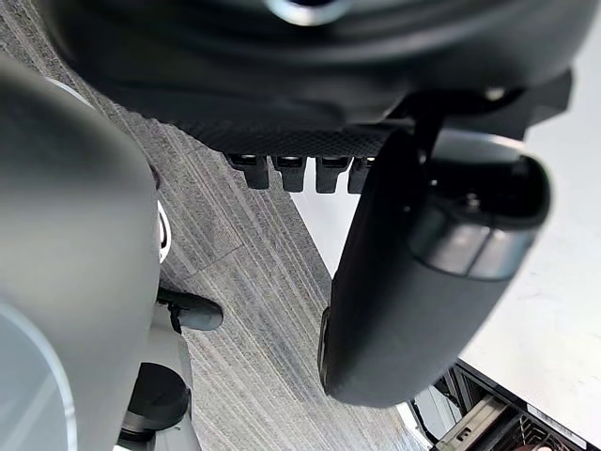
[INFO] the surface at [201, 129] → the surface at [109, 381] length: 104 millimeters
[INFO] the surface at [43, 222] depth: 91 millimeters
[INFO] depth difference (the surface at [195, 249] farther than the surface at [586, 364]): 366 millimeters
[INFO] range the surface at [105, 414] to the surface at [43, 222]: 75 millimeters
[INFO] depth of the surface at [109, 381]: 107 millimeters
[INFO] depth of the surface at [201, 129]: 71 millimeters
